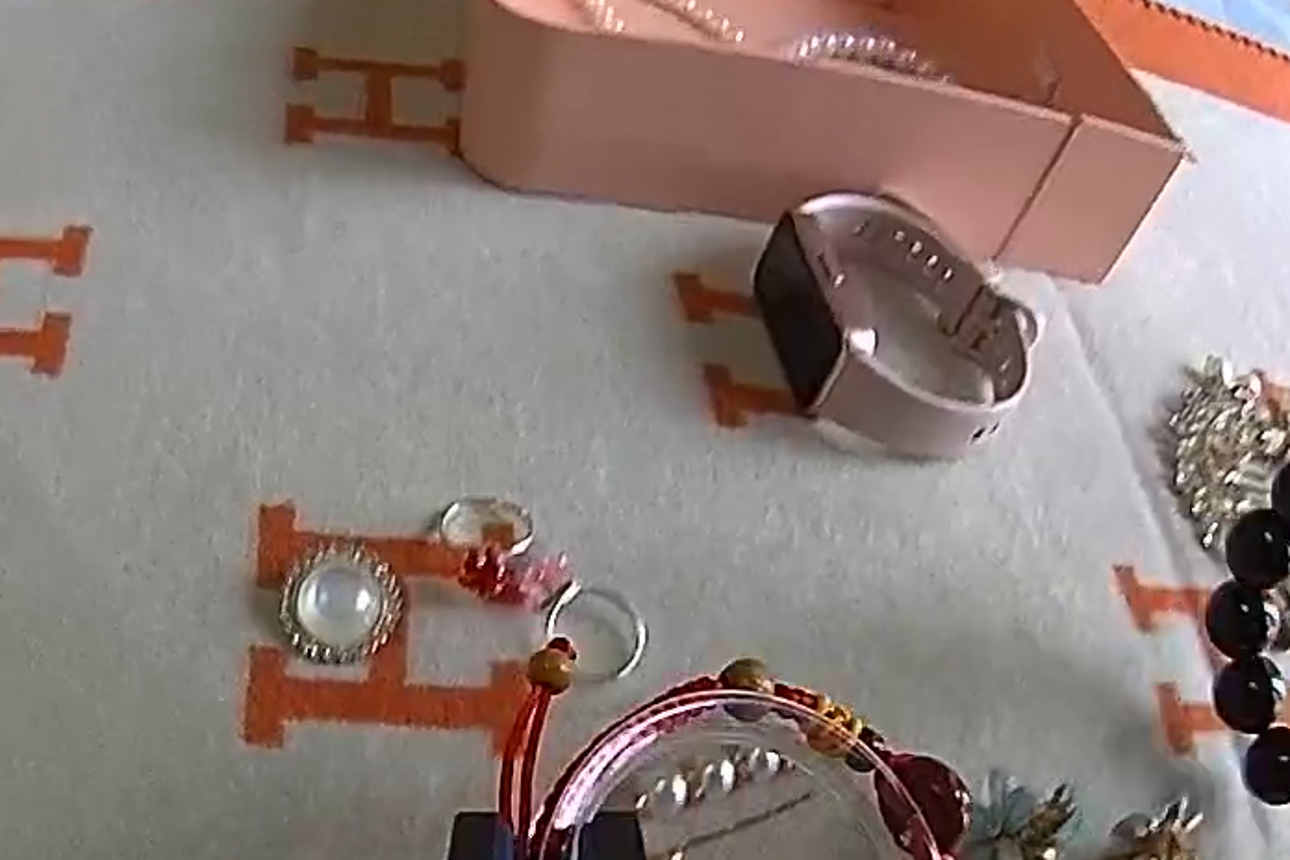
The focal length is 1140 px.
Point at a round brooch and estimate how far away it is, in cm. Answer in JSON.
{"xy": [340, 607], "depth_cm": 18.5}
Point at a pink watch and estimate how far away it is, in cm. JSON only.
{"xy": [901, 328], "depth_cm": 24.9}
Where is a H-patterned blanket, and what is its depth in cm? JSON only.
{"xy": [86, 532], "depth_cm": 18.8}
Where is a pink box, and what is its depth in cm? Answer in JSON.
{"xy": [568, 88], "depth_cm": 22.9}
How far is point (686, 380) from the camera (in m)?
0.228
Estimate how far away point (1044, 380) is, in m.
0.249
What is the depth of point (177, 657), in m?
0.178
